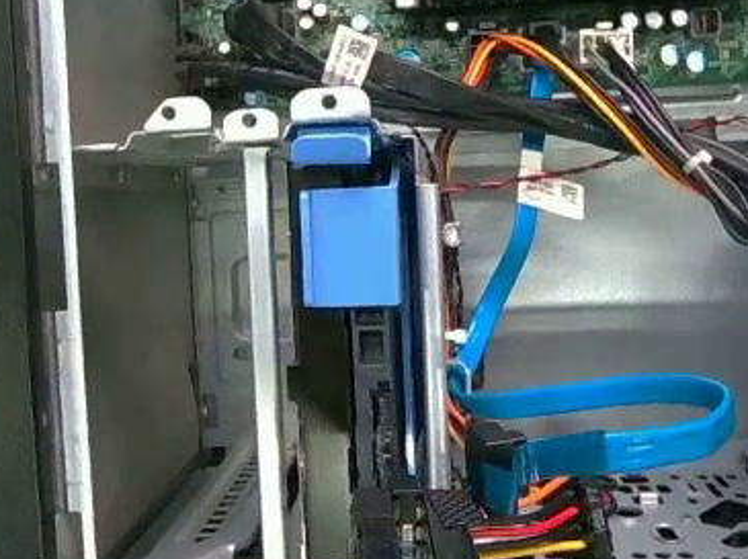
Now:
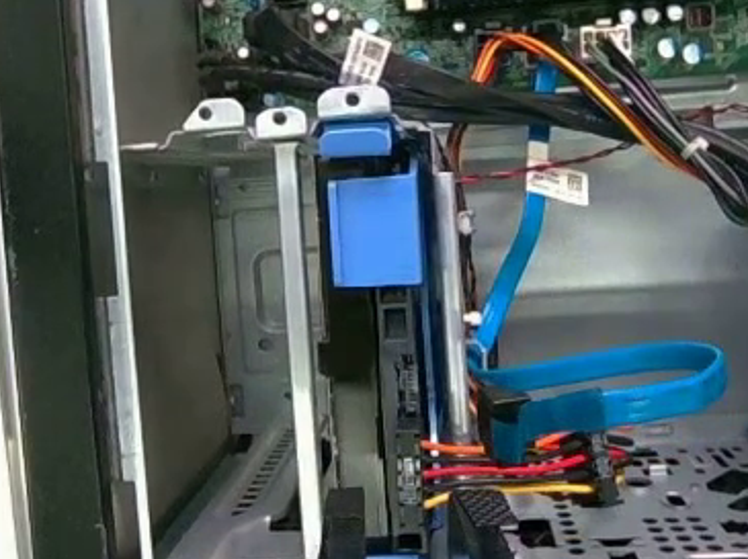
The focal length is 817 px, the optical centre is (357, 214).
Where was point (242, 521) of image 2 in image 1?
[205, 549]
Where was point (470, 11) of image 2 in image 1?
[464, 10]
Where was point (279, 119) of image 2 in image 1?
[249, 122]
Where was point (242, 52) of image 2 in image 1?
[223, 47]
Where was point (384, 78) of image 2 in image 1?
[369, 79]
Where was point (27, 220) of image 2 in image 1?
out of view
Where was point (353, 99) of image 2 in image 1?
[330, 102]
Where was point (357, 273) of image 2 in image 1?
[329, 292]
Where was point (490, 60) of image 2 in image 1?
[484, 62]
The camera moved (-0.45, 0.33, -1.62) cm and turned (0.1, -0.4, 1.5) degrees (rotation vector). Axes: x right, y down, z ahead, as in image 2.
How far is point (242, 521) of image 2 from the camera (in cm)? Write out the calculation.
Match in image 1: (205, 549)
Lens distortion: small
Without the rotation = (205, 549) rotated by (-0.1, 0.4, -1.5) degrees = (220, 554)
Parallax in y = 554 - 521 = 33 px
Pixels from centre = 554 - 214 = 340 px
Depth = (focal length * move down - pixels from centre * move ahead) / parallax = (817 * 0.33 - 340 * (-1.62)) / 33 = (269.61 - (-550.8)) / 33 = 820.41 / 33 = 24.9 cm
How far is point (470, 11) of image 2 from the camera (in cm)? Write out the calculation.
Match in image 1: (464, 10)
Lens distortion: small
Without the rotation = (464, 10) rotated by (-0.1, 0.4, -1.5) degrees = (464, 9)
Parallax in x = 464 - 470 = -6 px, too small to triangulate
Estimated depth ≈ 32.4 cm
